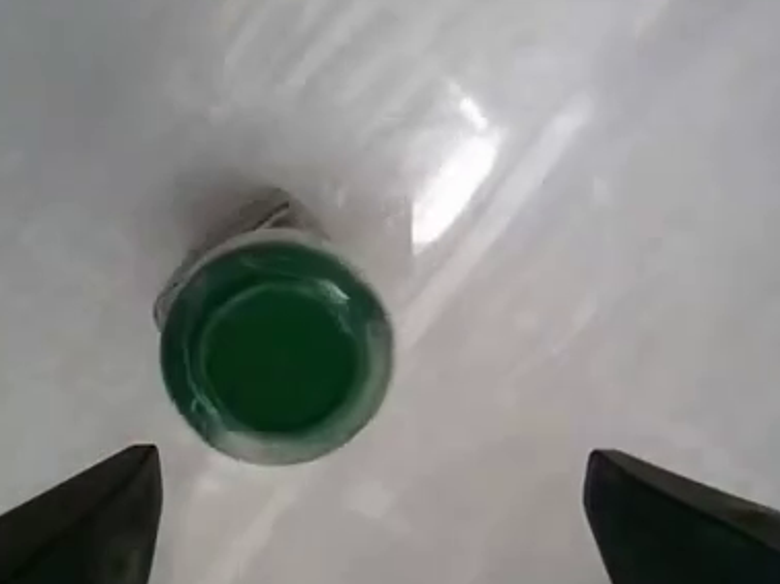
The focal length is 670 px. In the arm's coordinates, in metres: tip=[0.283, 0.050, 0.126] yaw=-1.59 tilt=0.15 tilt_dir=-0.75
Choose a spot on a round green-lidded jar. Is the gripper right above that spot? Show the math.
Round green-lidded jar: at (275, 349)
Spot straight below the gripper: (306, 321)
Gap right in the picture ~ -0.015 m
Gap up in the picture ~ 0.014 m (measured parallel to the ground, though from here the point appears below the landing spot)
Picture right, in the arm's axes = (cos(yaw), sin(yaw)) = (cos(-1.59), sin(-1.59)) = (-0.019, -1.000)
Picture up, in the arm's axes = (-sin(yaw), cos(yaw)) = (1.000, -0.019)
Move = gap right * picture right + gap up * picture up = -0.015 * (-0.019, -1.000) + 0.014 * (1.000, -0.019) = (0.014, 0.015) m
Goal = tip + move = (0.283, 0.050) + (0.014, 0.015) = (0.297, 0.065) m
Distance to move = sqrt(0.014**2 + 0.015**2) = 0.021 m
Lined up (within 0.02 m)? 0.021 >= 0.02, so no
